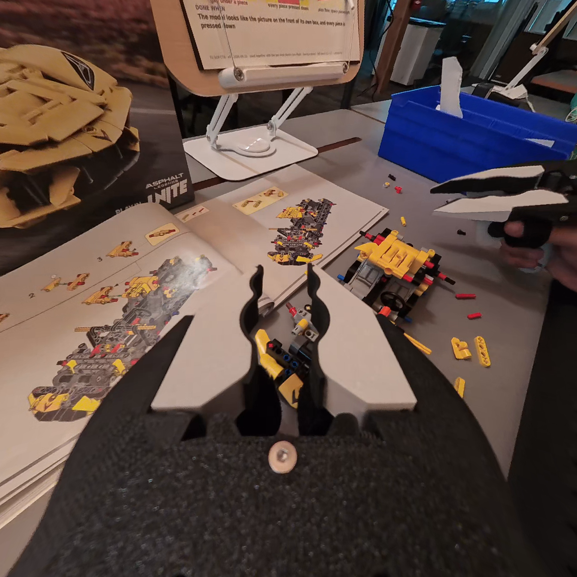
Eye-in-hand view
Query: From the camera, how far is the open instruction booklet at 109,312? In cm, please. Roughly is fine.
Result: Around 21cm.
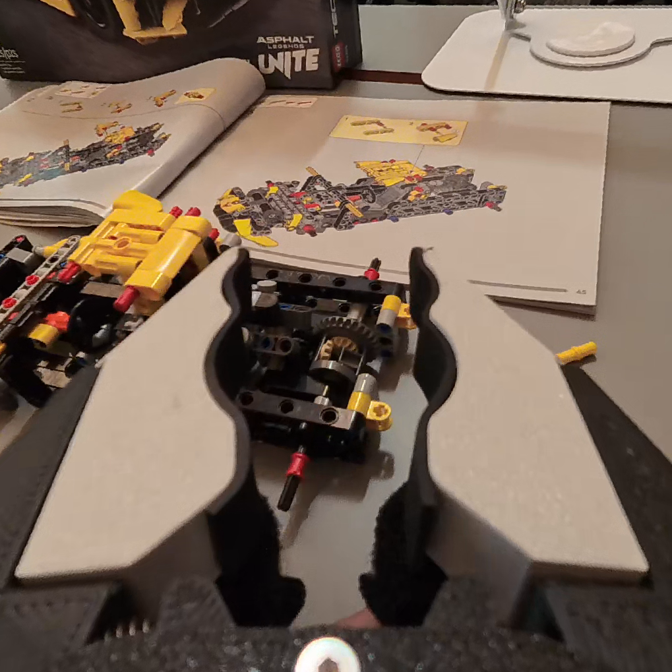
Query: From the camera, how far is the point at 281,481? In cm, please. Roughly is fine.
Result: Around 20cm.
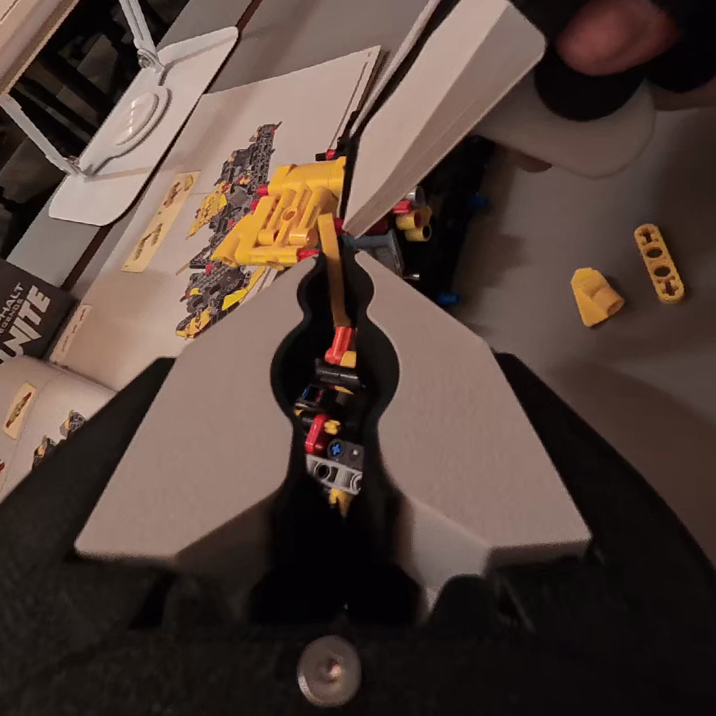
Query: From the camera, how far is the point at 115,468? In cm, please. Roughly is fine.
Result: Around 8cm.
